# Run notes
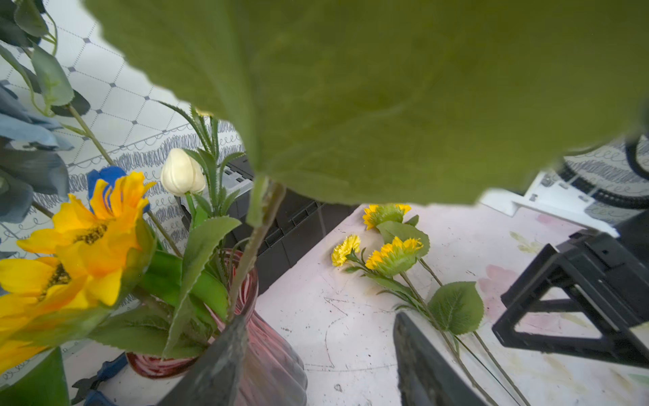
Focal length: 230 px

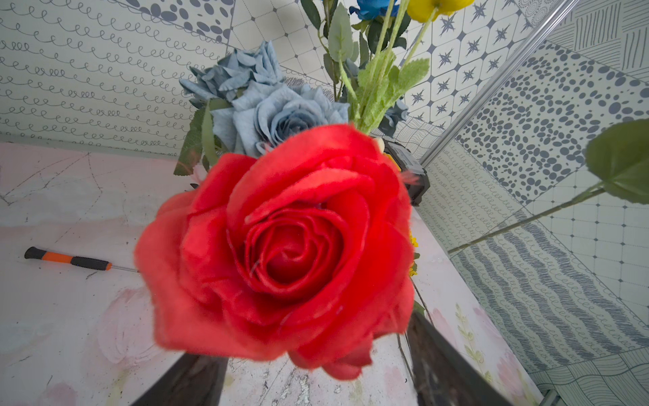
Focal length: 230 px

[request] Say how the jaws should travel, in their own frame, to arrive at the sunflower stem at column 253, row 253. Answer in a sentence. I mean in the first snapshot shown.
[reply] You'd move 2.6 cm to the left, 3.0 cm up and 0.8 cm forward.
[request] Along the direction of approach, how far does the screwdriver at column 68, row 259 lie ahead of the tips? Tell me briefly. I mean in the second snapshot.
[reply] I'd say 19.4 cm.
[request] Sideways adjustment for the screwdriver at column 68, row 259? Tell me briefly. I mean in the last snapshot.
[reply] 36.5 cm to the left.
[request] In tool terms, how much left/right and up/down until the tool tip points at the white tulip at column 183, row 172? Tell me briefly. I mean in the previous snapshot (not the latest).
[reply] About 12.6 cm to the left and 1.3 cm up.
